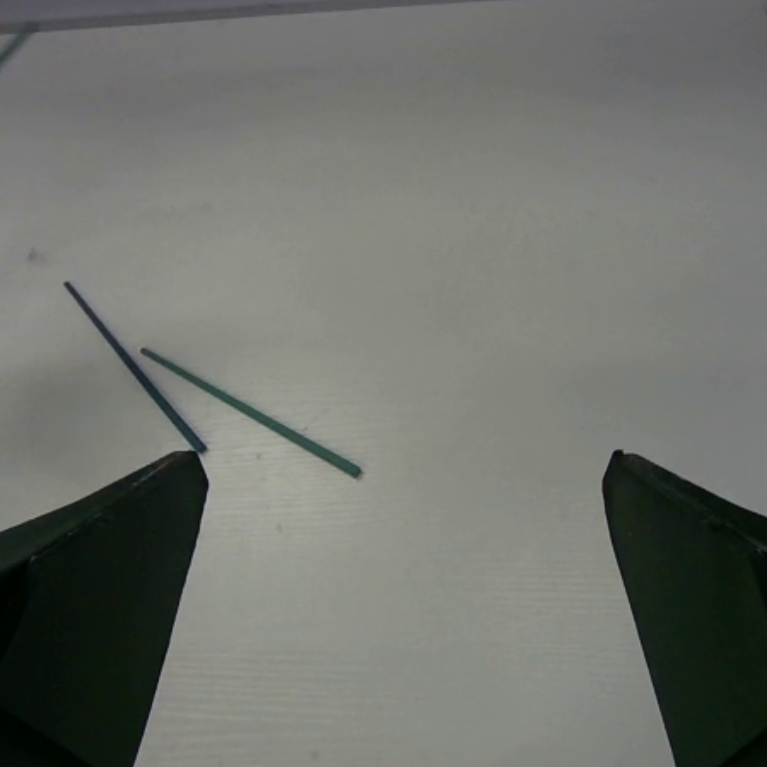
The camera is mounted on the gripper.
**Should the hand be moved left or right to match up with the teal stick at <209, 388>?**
left

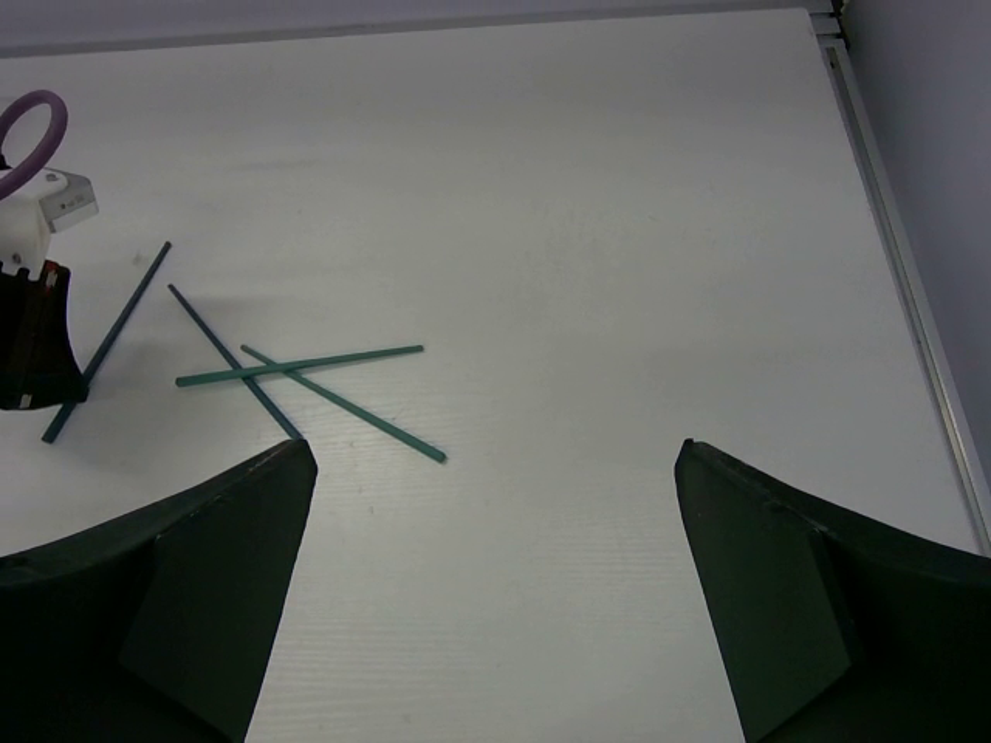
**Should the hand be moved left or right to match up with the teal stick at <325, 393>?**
left

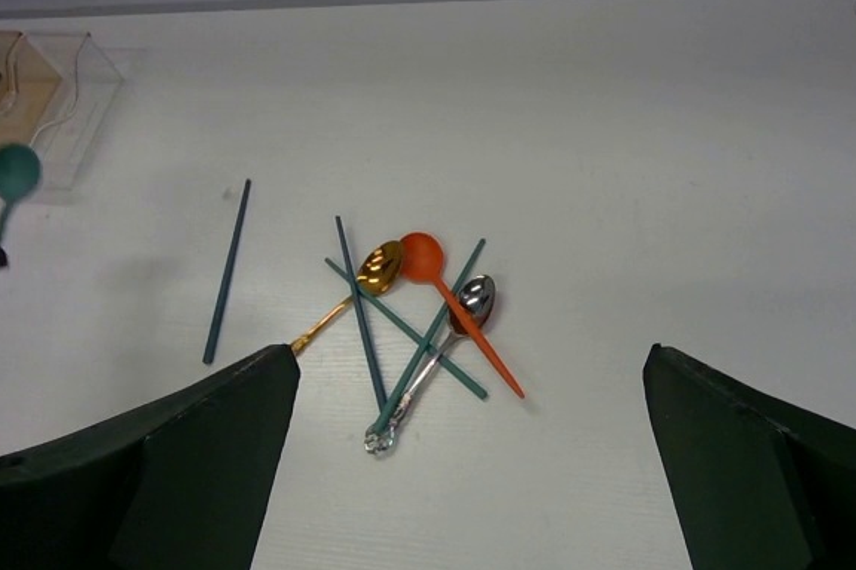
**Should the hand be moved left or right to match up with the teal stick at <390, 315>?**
left

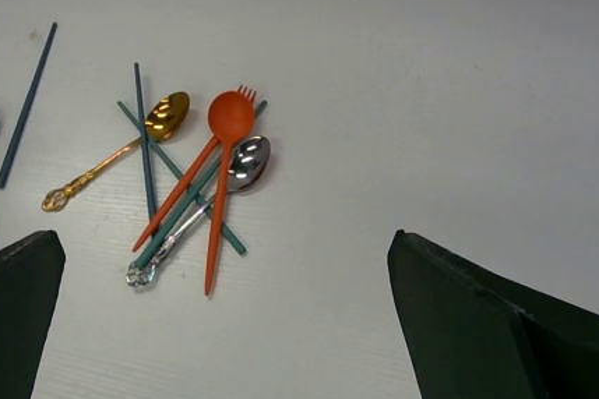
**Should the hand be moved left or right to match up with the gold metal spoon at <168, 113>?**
left

